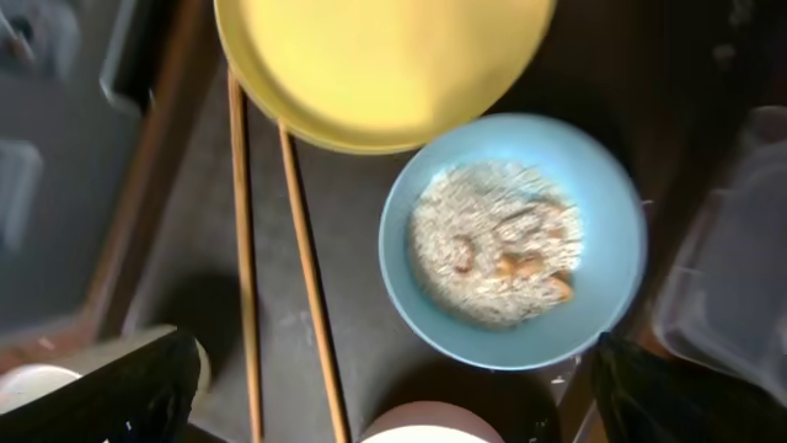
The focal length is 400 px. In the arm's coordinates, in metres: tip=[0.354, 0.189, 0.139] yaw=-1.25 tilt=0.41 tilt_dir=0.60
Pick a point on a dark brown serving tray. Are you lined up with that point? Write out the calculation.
Dark brown serving tray: at (381, 357)
Where the gripper would land: (418, 274)
Error right in the image ≈ -0.023 m
Error up in the image ≈ -0.056 m
Image right, in the arm's axes = (cos(yaw), sin(yaw)) = (cos(-1.25), sin(-1.25)) = (0.315, -0.949)
Image up, in the arm's axes = (-sin(yaw), cos(yaw)) = (0.949, 0.315)
Move = error right * image right + error up * image up = -0.023 * (0.315, -0.949) + (-0.056) * (0.949, 0.315) = (-0.060, 0.004) m
New position = tip + move = (0.354, 0.189) + (-0.060, 0.004) = (0.294, 0.193) m
Length of the move = sqrt((-0.060)^2 + 0.004^2) = 0.060 m
Lined up (within 0.02 m)? 0.060 >= 0.02, so no
